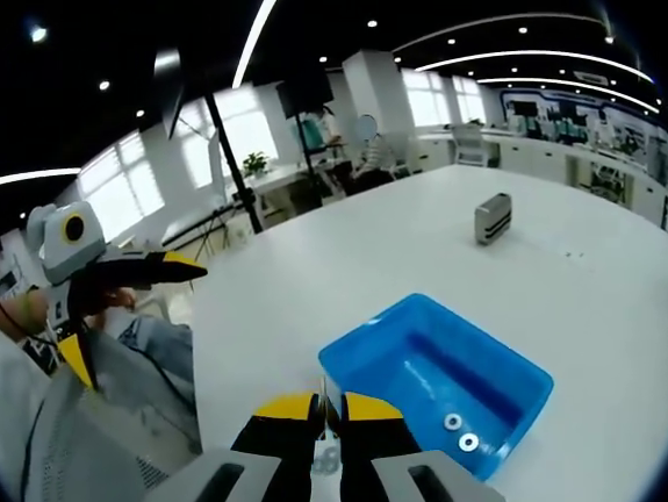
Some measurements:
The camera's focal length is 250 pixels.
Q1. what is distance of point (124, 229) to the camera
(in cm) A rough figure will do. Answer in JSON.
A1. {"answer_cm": 315}

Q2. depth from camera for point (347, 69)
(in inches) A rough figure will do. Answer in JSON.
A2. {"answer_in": 138}

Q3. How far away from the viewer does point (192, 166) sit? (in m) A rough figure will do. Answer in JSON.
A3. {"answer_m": 3.48}

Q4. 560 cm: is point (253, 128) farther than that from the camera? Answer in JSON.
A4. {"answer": false}

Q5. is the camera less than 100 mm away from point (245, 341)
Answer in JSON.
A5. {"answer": false}

